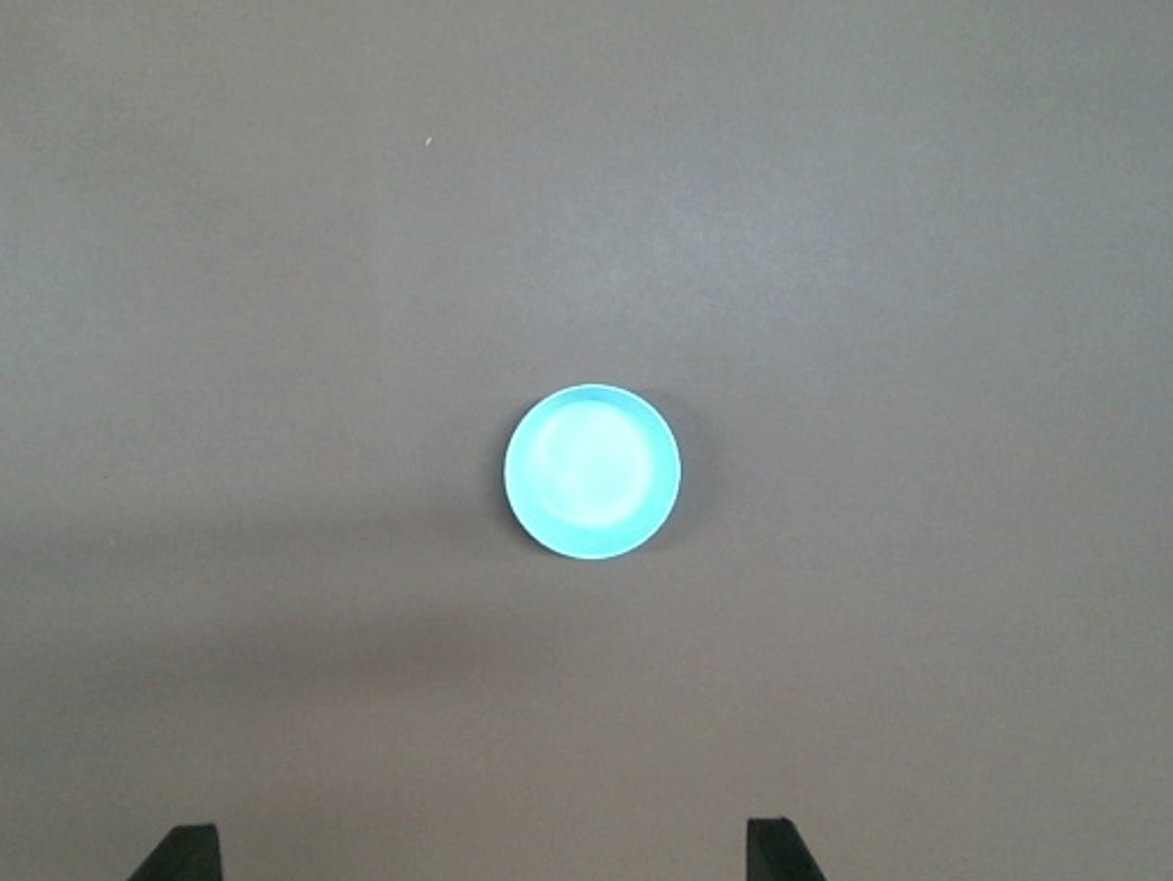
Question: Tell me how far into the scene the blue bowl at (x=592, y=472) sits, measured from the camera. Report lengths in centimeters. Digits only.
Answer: 63.5

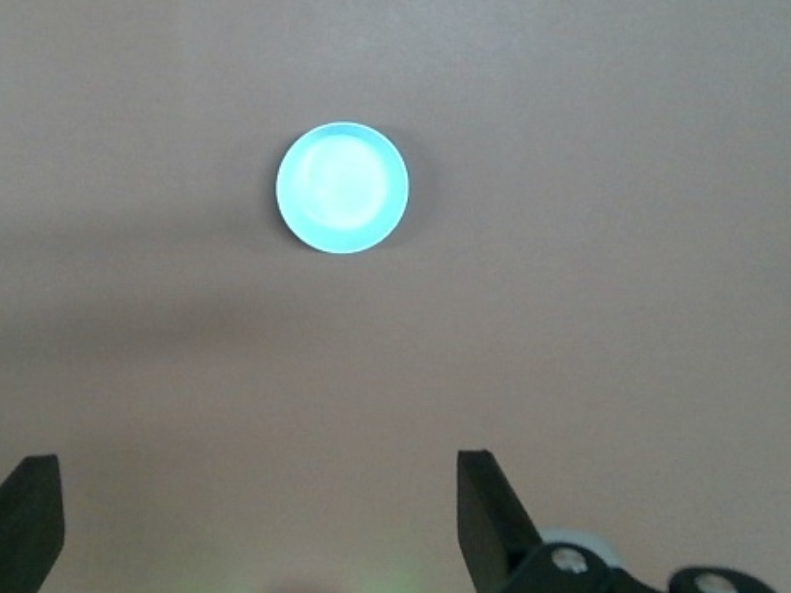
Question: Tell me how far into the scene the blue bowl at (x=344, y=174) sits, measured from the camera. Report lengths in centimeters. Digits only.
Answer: 63.3

